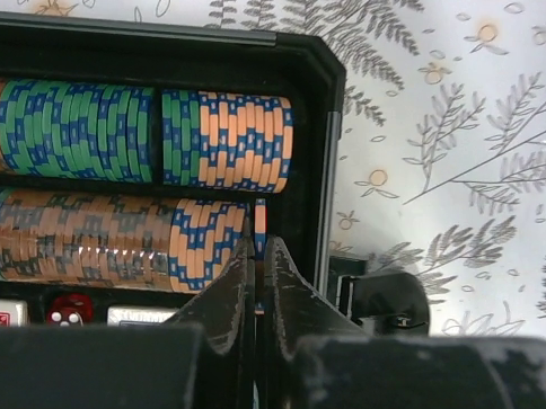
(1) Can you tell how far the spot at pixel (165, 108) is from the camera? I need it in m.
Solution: 0.166m
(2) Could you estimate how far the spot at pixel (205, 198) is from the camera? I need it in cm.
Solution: 18.9cm
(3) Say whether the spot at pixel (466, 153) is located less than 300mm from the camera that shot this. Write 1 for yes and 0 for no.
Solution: 1
